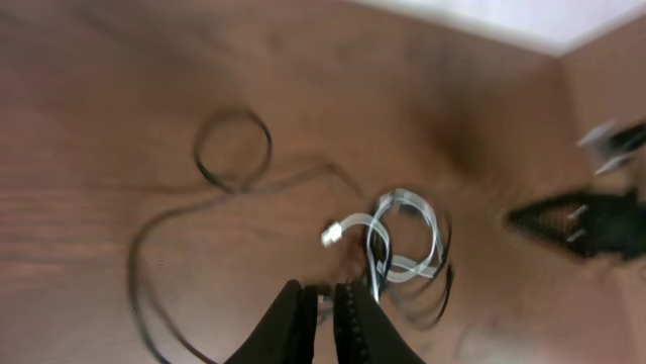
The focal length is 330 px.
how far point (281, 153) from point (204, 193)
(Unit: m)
0.100 m.

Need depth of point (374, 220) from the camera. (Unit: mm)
441 mm.

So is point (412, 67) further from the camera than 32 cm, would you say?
Yep.

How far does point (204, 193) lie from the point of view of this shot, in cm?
33.9 cm.

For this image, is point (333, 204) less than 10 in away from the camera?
Nope.

